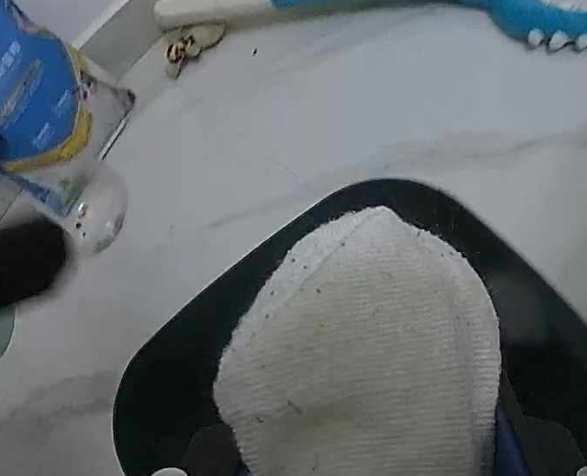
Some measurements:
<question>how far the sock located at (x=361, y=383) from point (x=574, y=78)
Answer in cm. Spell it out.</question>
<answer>Sixty centimetres.</answer>
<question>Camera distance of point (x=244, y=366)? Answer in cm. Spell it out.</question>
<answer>Nine centimetres.</answer>
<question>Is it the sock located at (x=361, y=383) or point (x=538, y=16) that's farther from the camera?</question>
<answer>Point (x=538, y=16).</answer>
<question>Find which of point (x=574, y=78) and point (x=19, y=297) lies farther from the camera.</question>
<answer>Point (x=574, y=78).</answer>
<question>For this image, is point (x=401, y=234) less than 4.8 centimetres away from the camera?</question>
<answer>No.</answer>
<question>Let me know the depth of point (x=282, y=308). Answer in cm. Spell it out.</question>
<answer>Nine centimetres.</answer>
